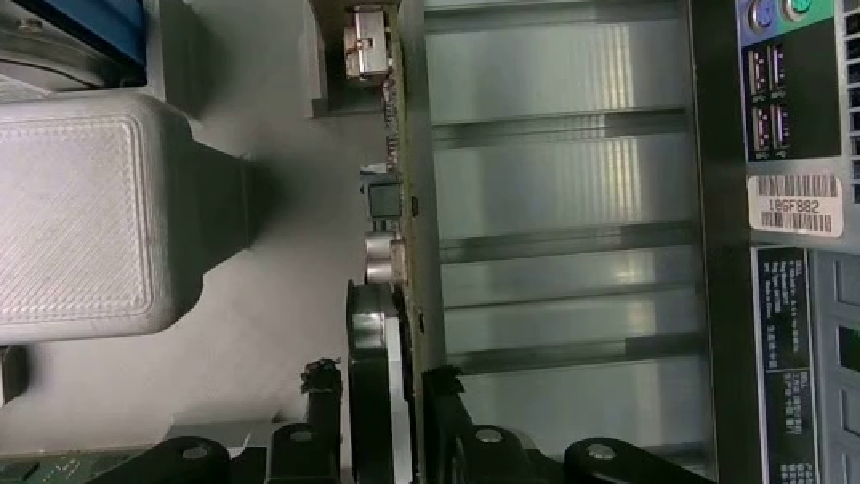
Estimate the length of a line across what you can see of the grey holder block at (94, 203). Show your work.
True size ≈ 2.8 cm
Endpoints: (84, 96), (108, 337)
Size in the image = √((108 − 84)² + (337 − 96)²) = 242 px
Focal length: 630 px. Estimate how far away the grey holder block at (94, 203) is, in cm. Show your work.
Depth = focal length × true size ÷ size in the image = 630 × 2.8 ÷ 242 = 7.3 cm
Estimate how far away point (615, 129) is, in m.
0.22
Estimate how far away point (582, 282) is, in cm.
21.9
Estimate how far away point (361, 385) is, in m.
0.14
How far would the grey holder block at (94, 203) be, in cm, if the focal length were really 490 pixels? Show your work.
Depth = focal length × true size ÷ size in the image = 490 × 2.8 ÷ 242 = 5.7 cm
